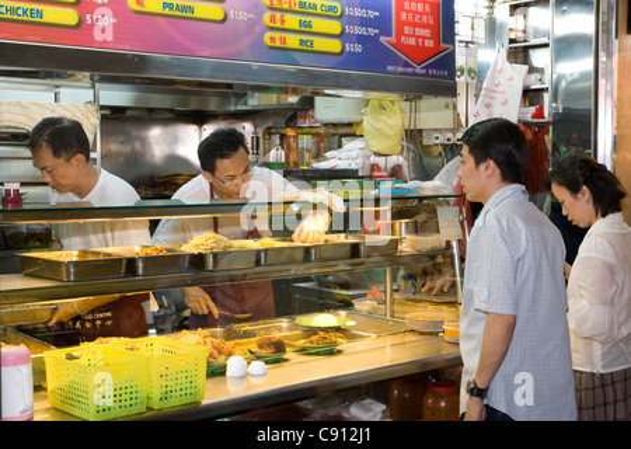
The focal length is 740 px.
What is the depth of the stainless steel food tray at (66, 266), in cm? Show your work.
Edges: (20, 265), (126, 265)
Physical span ≈ 38.5 cm
Apparent span = 126 - 20 = 106 px
Distance = focal length × physical span / apparent span = 740 × 38.5 / 106 = 268.8 cm
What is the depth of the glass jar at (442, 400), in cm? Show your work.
Edges: (440, 380), (440, 421)
Physical span ≈ 18.7 cm
Apparent span = 421 - 380 = 41 px
Distance = focal length × physical span / apparent span = 740 × 18.7 / 41 = 337.5 cm
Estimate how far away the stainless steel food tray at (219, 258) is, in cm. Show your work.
Edges: (189, 263), (257, 258)
Physical span ≈ 27.9 cm
Apparent span = √((257 - 189)² + (263 - 258)²) = 68 px
Distance = focal length × physical span / apparent span = 740 × 27.9 / 68 = 303.6 cm
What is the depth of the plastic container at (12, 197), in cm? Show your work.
Edges: (11, 181), (11, 209)
Physical span ≈ 9.8 cm
Apparent span = 209 - 181 = 28 px
Distance = focal length × physical span / apparent span = 740 × 9.8 / 28 = 259.0 cm
